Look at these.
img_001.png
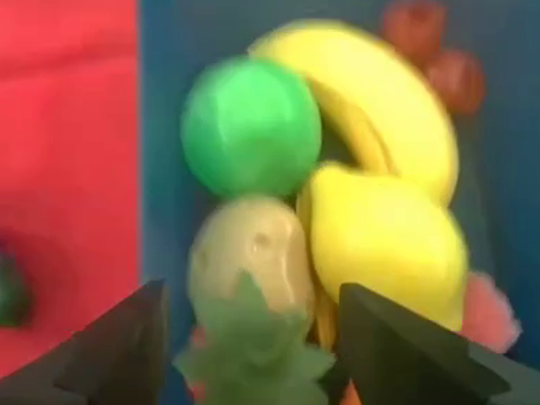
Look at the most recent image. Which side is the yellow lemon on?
Right.

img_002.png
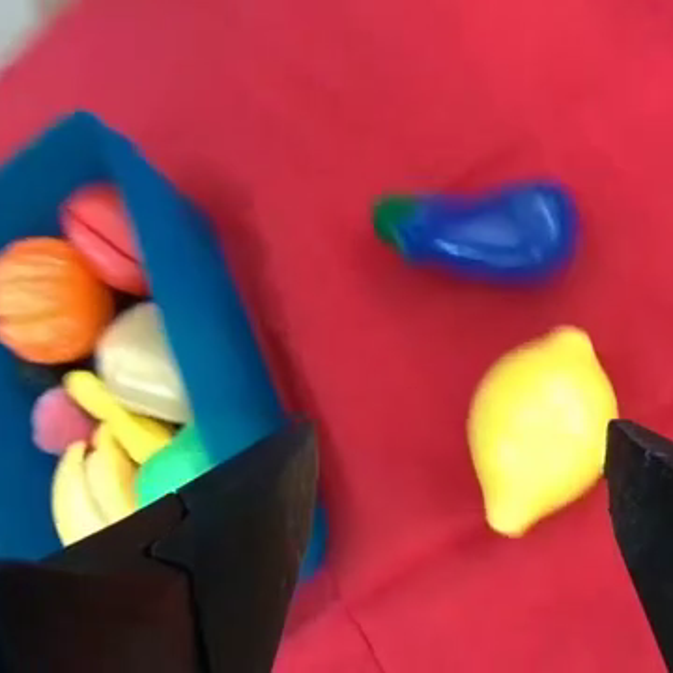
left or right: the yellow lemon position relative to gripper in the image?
Right.

